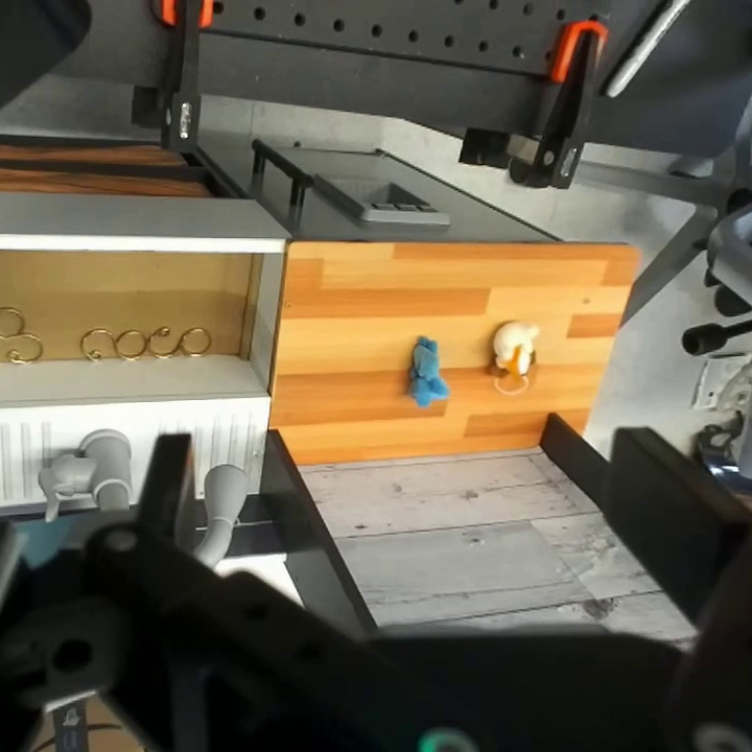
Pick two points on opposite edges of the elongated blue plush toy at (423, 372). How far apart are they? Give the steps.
Physical size ≈ 6.4 cm
Edge pixels: (416, 344), (432, 401)
Apparent size = √((432 − 416)² + (401 − 344)²) = 59 px
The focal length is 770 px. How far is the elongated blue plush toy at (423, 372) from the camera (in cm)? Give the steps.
Depth = focal length × physical size / apparent size = 770 × 6.4 / 59 = 83.5 cm
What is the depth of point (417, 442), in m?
0.85
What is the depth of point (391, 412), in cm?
81.9
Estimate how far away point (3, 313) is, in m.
0.74
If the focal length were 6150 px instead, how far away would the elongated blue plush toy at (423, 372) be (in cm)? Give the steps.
Depth = focal length × physical size / apparent size = 6150 × 6.4 / 59 = 667.1 cm
